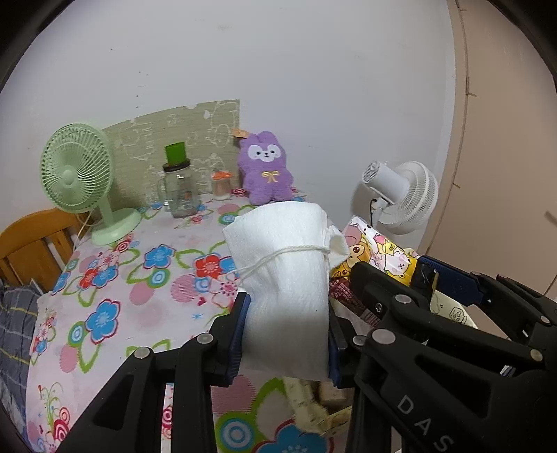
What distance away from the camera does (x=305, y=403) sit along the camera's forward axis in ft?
0.378

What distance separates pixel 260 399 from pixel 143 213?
591mm

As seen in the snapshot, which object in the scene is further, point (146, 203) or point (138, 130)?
point (146, 203)

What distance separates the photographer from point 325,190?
2.565 ft

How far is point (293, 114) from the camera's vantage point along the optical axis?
58.2 cm

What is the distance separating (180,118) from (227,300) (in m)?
0.515

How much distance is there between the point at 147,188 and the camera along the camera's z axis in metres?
0.561

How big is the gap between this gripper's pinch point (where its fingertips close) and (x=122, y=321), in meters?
0.297

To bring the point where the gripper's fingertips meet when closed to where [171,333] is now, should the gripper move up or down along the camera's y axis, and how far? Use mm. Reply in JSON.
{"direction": "down", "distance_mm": 91}

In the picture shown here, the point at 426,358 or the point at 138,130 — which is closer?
the point at 426,358

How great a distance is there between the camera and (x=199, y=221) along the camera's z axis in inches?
19.55

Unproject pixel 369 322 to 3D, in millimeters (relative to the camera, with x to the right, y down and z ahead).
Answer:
(46, 41, 99)

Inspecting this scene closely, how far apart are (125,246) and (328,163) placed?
2.258 feet

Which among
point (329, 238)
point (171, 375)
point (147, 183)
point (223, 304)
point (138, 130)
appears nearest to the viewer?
point (171, 375)

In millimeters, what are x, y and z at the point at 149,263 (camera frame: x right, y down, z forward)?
(-264, 39, 372)

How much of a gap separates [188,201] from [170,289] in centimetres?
25.6

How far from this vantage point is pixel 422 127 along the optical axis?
2.387ft

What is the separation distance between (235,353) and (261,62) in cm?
68.1

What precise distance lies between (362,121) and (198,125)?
1.851ft

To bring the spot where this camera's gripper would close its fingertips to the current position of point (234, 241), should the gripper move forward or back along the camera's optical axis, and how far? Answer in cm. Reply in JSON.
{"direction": "back", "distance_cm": 2.1}

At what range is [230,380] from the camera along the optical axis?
2.48 inches

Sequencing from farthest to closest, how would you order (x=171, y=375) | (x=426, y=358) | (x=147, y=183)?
(x=147, y=183) → (x=171, y=375) → (x=426, y=358)

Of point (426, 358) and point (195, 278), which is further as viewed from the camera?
point (195, 278)

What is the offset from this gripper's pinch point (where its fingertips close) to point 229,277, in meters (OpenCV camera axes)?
(-0.085, 0.021, 0.219)

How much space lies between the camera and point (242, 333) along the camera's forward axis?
0.277 ft

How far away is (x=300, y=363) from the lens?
77 millimetres

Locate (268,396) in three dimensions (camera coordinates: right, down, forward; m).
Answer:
(-0.014, 0.171, 0.196)
